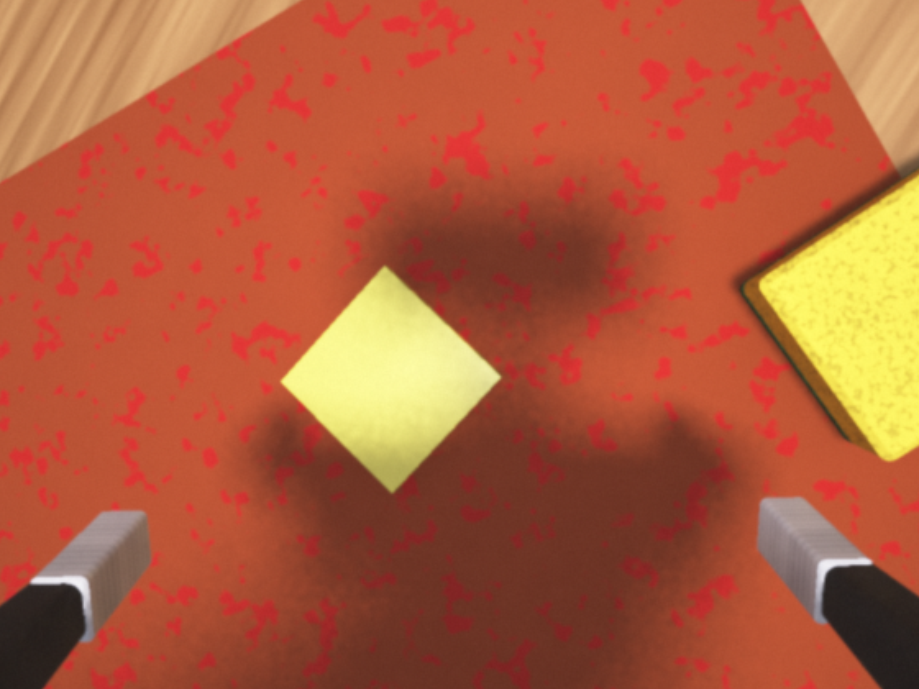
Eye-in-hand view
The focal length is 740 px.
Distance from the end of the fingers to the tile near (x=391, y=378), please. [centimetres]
It measures 11.5 centimetres.

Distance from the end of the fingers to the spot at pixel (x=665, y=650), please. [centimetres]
It measures 13.5 centimetres.

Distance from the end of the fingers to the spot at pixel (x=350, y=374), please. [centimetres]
It measures 12.1 centimetres.

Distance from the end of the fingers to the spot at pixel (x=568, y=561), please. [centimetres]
It measures 11.8 centimetres.

